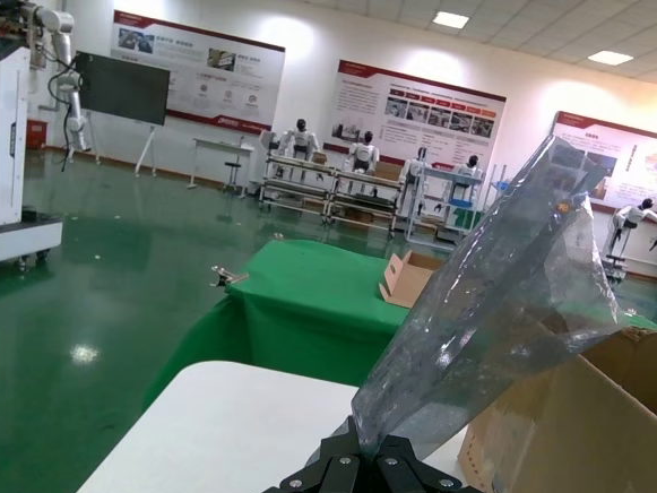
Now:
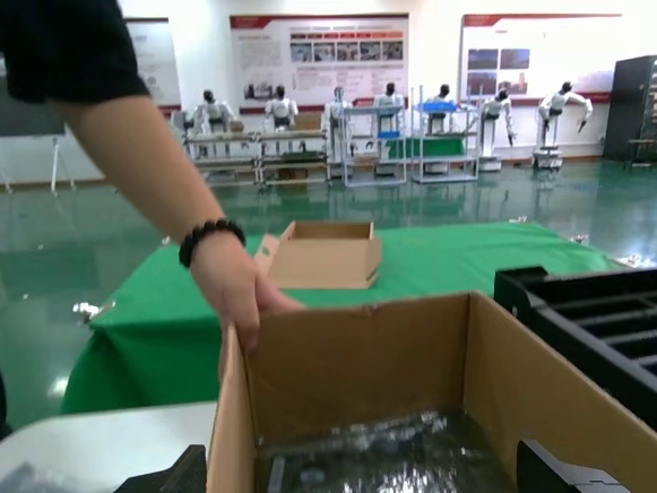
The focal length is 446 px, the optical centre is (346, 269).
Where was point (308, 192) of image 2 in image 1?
[368, 237]
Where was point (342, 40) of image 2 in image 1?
[437, 106]
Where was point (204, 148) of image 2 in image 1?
[281, 170]
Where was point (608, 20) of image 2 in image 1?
out of view
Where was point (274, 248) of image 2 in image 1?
[399, 267]
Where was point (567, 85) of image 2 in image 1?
[648, 202]
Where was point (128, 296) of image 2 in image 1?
[260, 273]
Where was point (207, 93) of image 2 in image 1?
[301, 121]
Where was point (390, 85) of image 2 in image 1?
[474, 157]
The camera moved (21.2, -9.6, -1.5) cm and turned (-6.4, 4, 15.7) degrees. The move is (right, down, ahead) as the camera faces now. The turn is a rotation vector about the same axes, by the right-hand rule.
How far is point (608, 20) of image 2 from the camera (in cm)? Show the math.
Same point in image 1: out of view, so can't triangulate
Depth ≈ 838.7 cm
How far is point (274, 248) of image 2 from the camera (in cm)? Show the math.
Same point in image 1: (399, 267)
Lens distortion: small
Corrected for the turn = (399, 267) rotated by (6.4, -4, -15.7) degrees = (359, 208)
Shift in x = 359 − 274 = 85 px
Pixels from centre = 359 − 346 = 13 px
Depth = (focal length × move right − pixels from centre × move ahead) / shift = (446 × 21.2 − 13 × (-1.5)) / 85 = (9455.2 − (-19.5)) / 85 = 9474.7 / 85 = 111.5 cm
